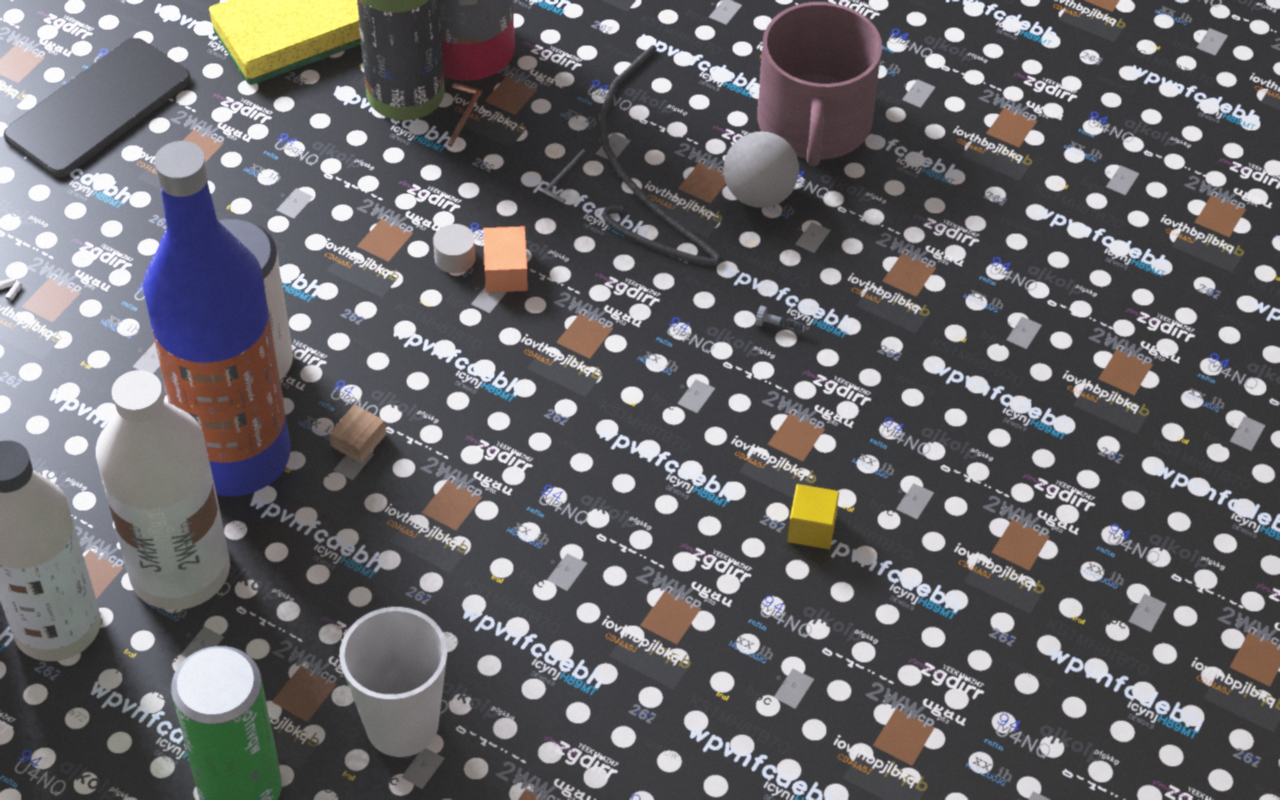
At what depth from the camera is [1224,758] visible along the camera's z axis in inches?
63.56

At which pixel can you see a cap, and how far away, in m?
(454, 248), 1.837 m

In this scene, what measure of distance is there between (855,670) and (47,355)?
624mm

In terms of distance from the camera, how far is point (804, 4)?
191.3 centimetres

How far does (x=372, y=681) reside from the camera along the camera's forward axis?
5.264ft

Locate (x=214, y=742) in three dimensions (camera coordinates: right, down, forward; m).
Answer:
(-0.253, 0.204, 1.489)

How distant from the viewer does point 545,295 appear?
1.84 meters

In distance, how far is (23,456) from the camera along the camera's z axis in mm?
1516

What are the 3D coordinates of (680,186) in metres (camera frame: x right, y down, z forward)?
(0.031, -0.163, 1.906)

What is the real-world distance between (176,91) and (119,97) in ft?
0.14

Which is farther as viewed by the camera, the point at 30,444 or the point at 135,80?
the point at 135,80

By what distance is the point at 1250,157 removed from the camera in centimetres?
193.3

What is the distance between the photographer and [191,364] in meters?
1.61

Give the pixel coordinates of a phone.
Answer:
(96, 107)

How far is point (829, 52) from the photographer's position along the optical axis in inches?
76.86

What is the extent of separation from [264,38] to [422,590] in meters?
0.52

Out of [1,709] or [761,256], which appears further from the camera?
[761,256]

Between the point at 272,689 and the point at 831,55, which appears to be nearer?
the point at 272,689

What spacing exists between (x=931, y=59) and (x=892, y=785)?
653 mm
